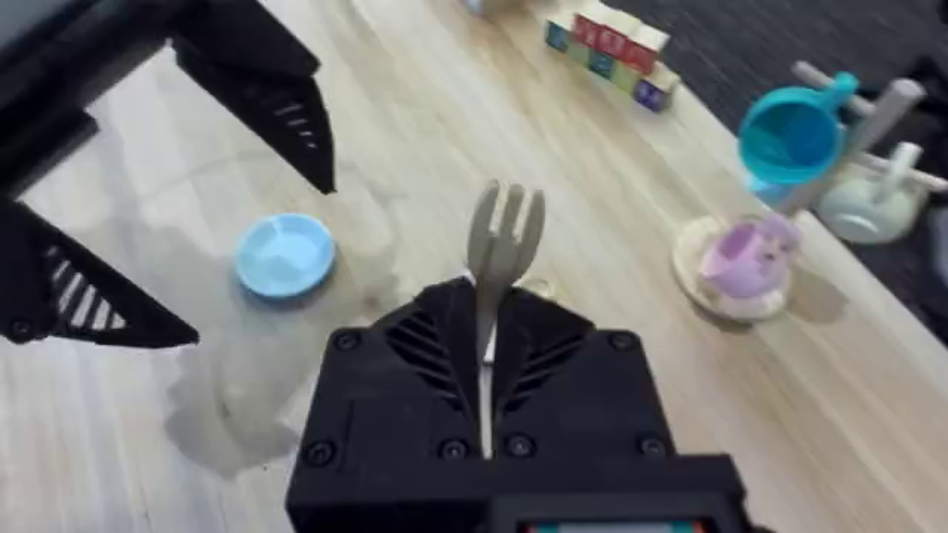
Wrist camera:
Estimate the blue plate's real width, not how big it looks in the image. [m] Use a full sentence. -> The breadth of the blue plate is about 0.081 m.
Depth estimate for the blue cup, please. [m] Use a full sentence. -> From where the picture was taken, the blue cup is about 0.342 m away.
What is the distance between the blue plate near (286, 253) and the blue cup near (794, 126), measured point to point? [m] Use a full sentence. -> Taking depth into account, the blue plate and the blue cup are 0.384 m apart.
